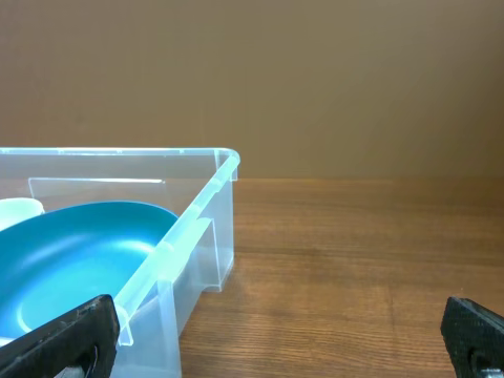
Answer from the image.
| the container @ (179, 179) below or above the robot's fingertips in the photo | above |
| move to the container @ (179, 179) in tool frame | left 0.131 m; down 0.086 m; forward 0.297 m |
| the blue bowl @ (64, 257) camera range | 0.368 m |
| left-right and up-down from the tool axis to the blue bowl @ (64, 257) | left 0.246 m; down 0.151 m |
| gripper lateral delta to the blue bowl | left 0.246 m |
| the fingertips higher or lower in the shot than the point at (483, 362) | higher |
